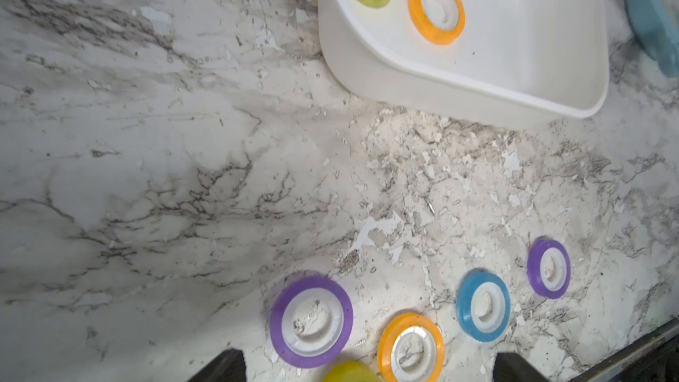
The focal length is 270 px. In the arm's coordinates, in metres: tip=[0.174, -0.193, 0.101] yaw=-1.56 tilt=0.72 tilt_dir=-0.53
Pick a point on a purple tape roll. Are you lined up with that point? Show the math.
Purple tape roll: pixel (310, 351)
Where the gripper would land if lowered vertically: (311, 310)
Offset right in the image ≈ -0.001 m
Offset up in the image ≈ -0.023 m
Image right, in the arm's axes = (cos(yaw), sin(yaw)) = (cos(-1.56), sin(-1.56)) = (0.011, -1.000)
Image up, in the arm's axes = (-sin(yaw), cos(yaw)) = (1.000, 0.011)
Move = offset right × image right + offset up × image up = -0.001 × (0.011, -1.000) + (-0.023) × (1.000, 0.011) = (-0.023, 0.001) m
Goal = tip + move = (0.174, -0.193) + (-0.023, 0.001) = (0.151, -0.192) m
Distance to move = √((-0.023)² + 0.001²) = 0.023 m
Lined up (within 0.02 m)? 0.023 ≥ 0.02, so no
